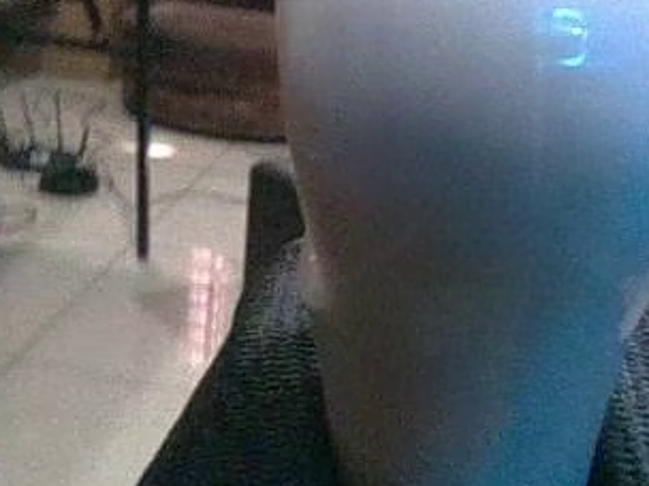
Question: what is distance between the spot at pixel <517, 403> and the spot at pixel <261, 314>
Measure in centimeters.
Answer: ~2.4 centimetres

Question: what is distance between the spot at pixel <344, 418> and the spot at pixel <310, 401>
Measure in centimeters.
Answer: ~0.5 centimetres

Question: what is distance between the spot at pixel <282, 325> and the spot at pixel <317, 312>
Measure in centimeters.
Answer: ~1.1 centimetres

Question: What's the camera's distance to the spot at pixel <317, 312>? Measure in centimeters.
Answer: ~5.8 centimetres

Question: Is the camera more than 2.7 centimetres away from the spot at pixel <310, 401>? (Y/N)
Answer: Y

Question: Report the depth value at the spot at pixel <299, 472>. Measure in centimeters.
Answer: ~6.2 centimetres

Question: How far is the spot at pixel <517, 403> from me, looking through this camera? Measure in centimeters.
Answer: ~5.4 centimetres

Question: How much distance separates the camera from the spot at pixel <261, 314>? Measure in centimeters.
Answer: ~7.0 centimetres

